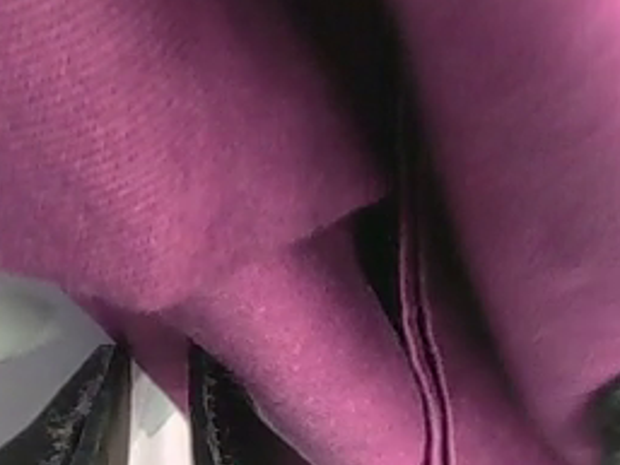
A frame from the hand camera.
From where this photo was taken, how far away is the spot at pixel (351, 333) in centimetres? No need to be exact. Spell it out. eleven centimetres
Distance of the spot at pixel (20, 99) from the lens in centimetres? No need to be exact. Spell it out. seven centimetres
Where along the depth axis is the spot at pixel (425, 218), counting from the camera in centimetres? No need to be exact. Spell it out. eleven centimetres
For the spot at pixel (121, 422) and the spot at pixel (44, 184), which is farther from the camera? the spot at pixel (121, 422)
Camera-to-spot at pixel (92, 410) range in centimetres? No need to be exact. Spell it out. eleven centimetres
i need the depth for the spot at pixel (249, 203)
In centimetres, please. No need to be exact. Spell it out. nine centimetres
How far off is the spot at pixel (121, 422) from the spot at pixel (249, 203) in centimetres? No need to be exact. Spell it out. six centimetres
